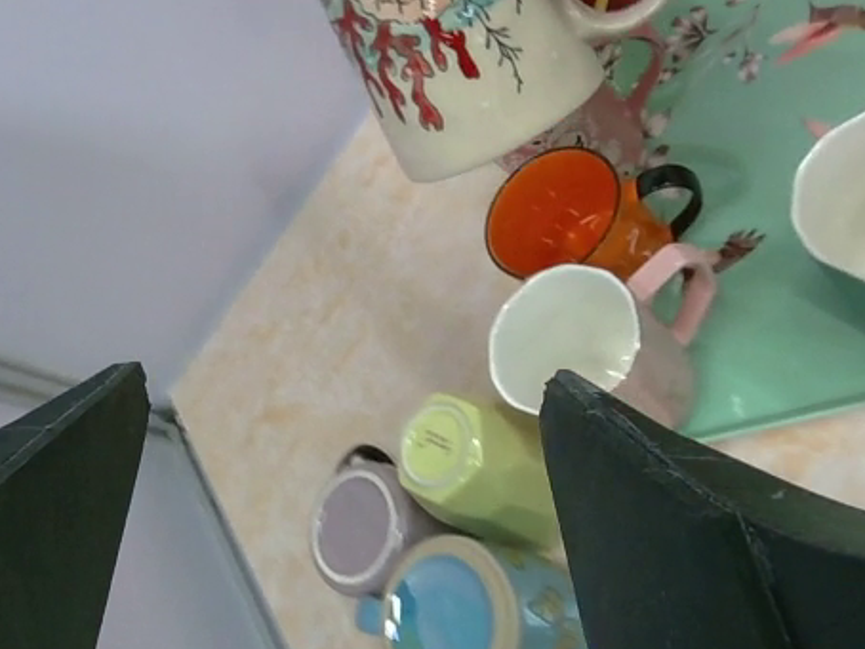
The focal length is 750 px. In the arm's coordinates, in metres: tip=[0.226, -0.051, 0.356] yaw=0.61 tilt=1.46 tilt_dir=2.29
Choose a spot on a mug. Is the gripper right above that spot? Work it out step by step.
Mug: pixel (576, 320)
Going straight down, the gripper lands at: (833, 596)
Gap right in the picture ≈ -0.054 m
Gap up in the picture ≈ 0.129 m
Picture right, in the arm's axes = (cos(yaw), sin(yaw)) = (cos(0.61), sin(0.61)) = (0.820, 0.573)
Picture up, in the arm's axes = (-sin(yaw), cos(yaw)) = (-0.573, 0.820)
Move = gap right × picture right + gap up × picture up = -0.054 × (0.820, 0.573) + 0.129 × (-0.573, 0.820) = (-0.118, 0.075) m
New position = tip + move = (0.226, -0.051) + (-0.118, 0.075) = (0.108, 0.024) m
Distance to move = √((-0.118)² + 0.075²) = 0.140 m
Lined up (within 0.02 m)? 0.140 ≥ 0.02, so no
